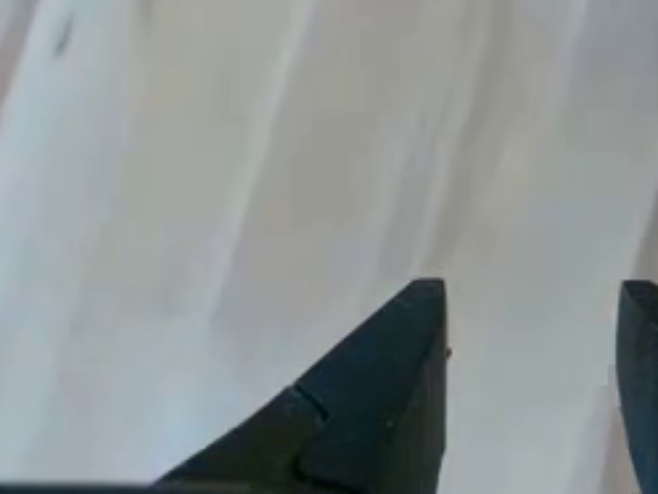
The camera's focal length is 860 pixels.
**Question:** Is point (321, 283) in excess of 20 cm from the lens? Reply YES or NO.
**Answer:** YES

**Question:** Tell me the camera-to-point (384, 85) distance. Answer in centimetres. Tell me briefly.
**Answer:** 29.6 cm or so.

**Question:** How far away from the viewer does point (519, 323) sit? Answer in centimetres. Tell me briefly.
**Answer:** It's roughly 29.8 cm from the lens.

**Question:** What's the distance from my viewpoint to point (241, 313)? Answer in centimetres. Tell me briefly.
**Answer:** 30.4 cm from the camera.

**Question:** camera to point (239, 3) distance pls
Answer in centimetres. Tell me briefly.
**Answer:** Looks like 29.7 cm.

